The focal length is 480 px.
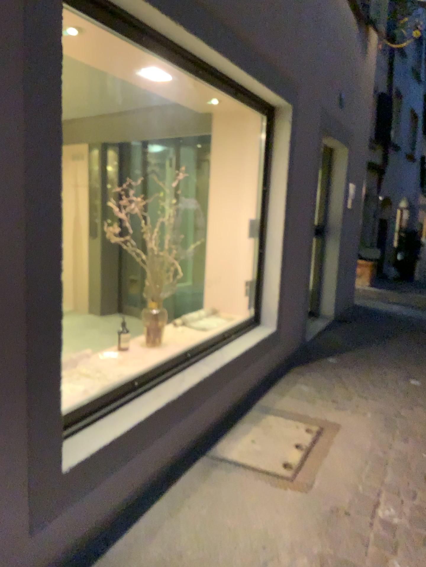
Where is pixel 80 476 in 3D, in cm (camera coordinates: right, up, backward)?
(-49, -74, -178)

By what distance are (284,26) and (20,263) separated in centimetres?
281

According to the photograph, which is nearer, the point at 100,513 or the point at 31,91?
the point at 31,91

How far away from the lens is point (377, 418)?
3068 mm

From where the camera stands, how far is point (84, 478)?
5.91ft

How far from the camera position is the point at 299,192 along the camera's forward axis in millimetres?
3971

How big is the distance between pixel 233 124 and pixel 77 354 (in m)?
2.14

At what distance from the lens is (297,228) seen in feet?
13.2

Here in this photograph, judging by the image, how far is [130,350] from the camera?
2748mm

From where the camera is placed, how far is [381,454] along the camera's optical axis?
8.59 ft

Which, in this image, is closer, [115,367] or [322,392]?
[115,367]

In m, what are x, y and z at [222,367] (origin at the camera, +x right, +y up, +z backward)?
(0.06, -0.56, -2.96)

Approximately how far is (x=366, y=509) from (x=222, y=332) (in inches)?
57.0

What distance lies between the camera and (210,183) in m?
3.83

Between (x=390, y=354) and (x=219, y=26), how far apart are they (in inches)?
131

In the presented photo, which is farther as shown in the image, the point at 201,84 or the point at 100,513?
the point at 201,84

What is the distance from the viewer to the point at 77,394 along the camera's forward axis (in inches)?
81.5

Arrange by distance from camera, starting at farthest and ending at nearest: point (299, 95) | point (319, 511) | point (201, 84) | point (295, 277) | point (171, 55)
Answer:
1. point (295, 277)
2. point (299, 95)
3. point (201, 84)
4. point (171, 55)
5. point (319, 511)

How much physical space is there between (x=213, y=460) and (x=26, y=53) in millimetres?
1996

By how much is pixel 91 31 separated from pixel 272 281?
7.42 ft

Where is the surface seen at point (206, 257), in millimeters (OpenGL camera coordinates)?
(-47, 166, -3900)

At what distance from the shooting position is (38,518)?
5.17 feet

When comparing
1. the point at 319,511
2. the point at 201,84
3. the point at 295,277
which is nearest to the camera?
the point at 319,511
